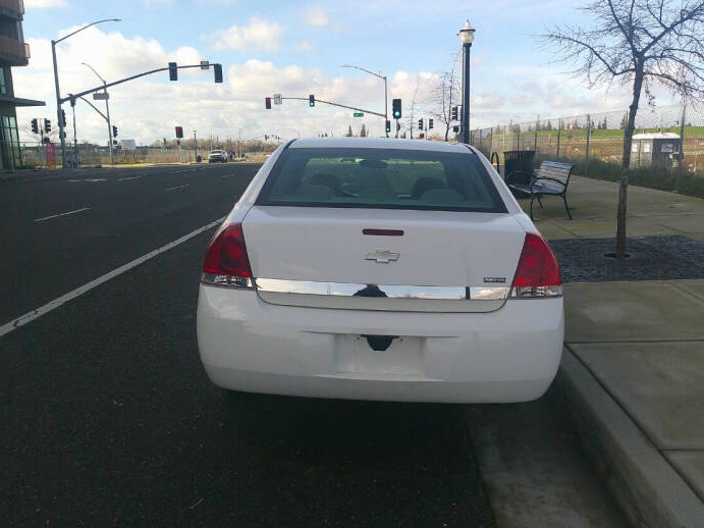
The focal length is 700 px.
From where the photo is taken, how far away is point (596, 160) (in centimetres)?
2255

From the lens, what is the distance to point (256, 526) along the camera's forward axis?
284cm

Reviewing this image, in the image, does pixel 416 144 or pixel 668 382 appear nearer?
pixel 668 382

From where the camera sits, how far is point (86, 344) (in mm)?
5108

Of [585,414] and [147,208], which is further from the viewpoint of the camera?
[147,208]

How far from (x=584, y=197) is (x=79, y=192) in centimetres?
1472

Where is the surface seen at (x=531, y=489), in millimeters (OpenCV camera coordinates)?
(821, 1034, 3198)

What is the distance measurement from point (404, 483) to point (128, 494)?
1.24 meters

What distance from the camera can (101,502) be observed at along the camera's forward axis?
2.98m

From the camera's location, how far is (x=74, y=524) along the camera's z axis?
2.81m

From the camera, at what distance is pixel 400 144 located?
474 cm

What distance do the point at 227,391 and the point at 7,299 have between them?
3.40m

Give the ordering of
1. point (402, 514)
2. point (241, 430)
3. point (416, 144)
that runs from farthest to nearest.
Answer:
point (416, 144)
point (241, 430)
point (402, 514)

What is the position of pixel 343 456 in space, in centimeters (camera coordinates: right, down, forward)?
(-4, 96, 348)

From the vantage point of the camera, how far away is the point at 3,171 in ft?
135

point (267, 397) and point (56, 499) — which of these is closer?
point (56, 499)

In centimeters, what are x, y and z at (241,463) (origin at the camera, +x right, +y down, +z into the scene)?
(-53, 96, 336)

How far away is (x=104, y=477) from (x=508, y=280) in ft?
6.78

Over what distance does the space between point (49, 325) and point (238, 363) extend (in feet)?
9.74

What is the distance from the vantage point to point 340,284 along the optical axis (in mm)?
3164

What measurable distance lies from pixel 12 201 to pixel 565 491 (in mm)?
17702

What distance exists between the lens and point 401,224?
3310 mm

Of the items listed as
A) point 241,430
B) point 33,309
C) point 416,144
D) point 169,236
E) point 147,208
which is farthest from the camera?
point 147,208
